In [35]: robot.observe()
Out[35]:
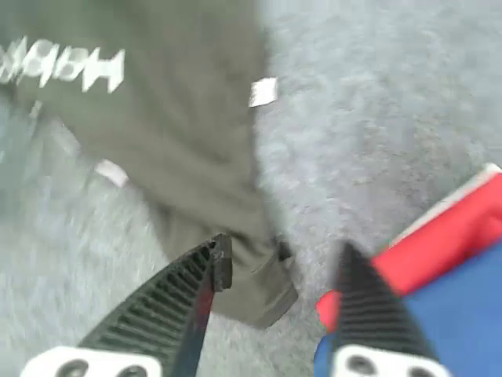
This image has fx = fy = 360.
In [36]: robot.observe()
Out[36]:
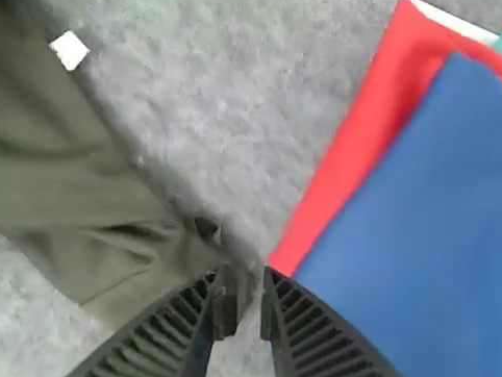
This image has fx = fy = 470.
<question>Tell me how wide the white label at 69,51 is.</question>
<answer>0.7in.</answer>
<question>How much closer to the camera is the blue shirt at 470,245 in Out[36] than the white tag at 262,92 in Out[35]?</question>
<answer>1.7in.</answer>
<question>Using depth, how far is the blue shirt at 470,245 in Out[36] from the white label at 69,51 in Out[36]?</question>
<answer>8.4in.</answer>
